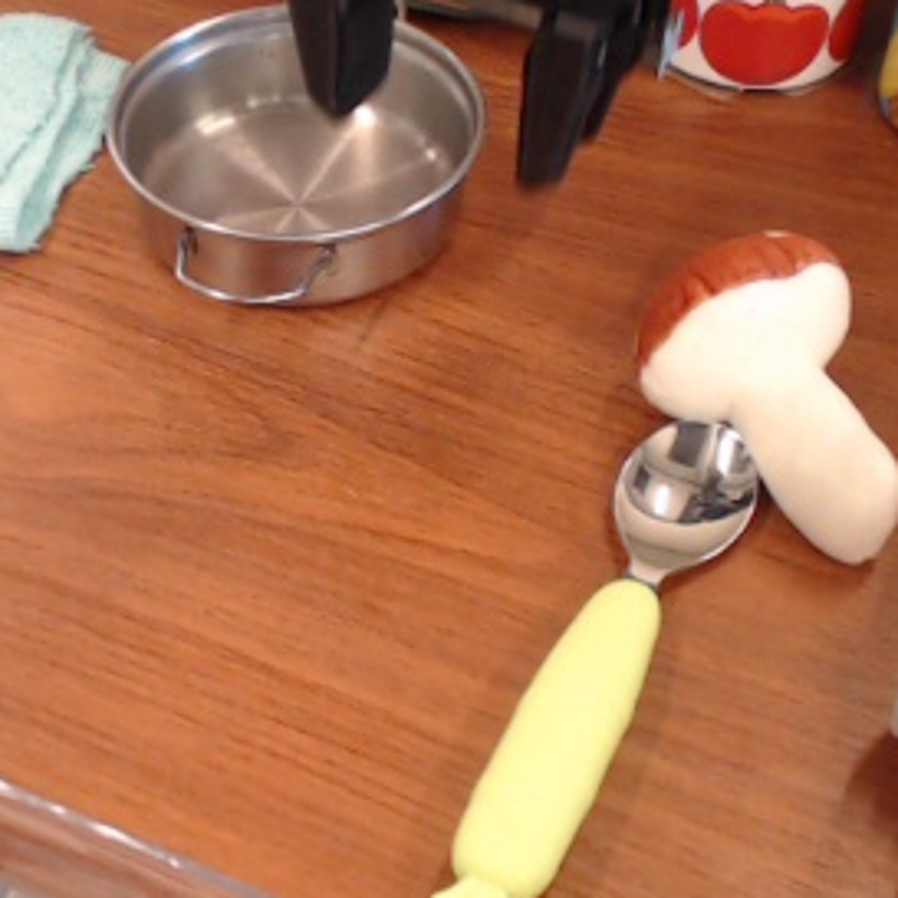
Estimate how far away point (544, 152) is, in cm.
45.7
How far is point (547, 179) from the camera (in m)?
0.463
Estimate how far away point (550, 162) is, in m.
0.458
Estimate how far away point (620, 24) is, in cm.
43.5
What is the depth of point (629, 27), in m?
0.434
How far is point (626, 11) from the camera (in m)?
0.438
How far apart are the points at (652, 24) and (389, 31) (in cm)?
8.1
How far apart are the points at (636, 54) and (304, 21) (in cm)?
8.0
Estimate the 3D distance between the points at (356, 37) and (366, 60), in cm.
1.2
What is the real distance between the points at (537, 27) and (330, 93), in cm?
6.5
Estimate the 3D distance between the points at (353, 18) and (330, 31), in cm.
0.7
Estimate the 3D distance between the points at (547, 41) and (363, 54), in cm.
6.1
